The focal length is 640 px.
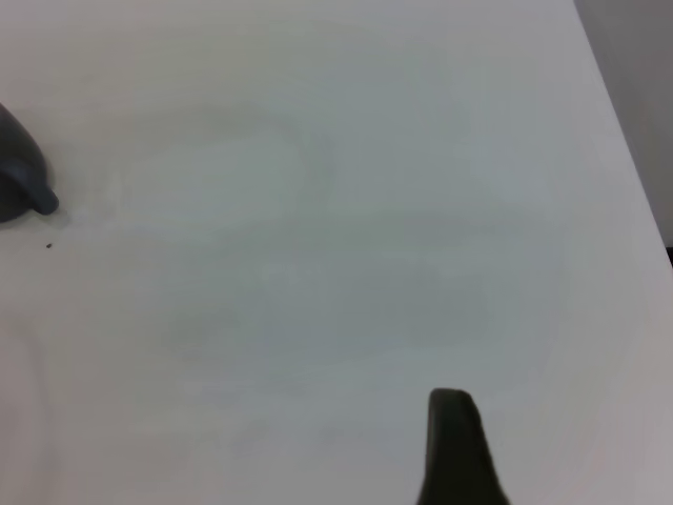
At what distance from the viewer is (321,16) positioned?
67.1 cm

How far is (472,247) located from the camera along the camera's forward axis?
0.542 m

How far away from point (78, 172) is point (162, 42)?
0.555ft

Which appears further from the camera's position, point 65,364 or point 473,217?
point 473,217

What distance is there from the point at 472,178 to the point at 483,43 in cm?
16.9

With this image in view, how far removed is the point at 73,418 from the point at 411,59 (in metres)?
0.449

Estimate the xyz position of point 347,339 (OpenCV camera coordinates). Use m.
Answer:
(0.013, 0.064, 0.501)

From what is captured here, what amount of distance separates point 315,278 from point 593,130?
301 mm

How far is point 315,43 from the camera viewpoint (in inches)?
25.68

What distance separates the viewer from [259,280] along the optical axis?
524 mm

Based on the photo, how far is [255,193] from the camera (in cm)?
56.5

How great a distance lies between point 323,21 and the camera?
667 mm

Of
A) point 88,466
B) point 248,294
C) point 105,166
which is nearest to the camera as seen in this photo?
point 88,466

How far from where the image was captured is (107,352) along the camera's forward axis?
49.4cm

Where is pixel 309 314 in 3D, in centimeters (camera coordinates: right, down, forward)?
(-1.7, 4.5, 51.1)

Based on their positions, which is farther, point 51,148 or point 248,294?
point 51,148

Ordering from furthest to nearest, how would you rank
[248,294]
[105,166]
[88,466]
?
[105,166], [248,294], [88,466]

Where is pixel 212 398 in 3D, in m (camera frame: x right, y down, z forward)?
(-0.088, 0.105, 0.478)

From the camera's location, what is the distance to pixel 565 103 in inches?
24.31

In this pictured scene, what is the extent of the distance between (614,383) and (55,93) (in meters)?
0.556

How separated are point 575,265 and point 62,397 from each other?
1.368 ft

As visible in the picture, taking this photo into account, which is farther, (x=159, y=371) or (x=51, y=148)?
(x=51, y=148)

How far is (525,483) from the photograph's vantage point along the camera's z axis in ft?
1.483
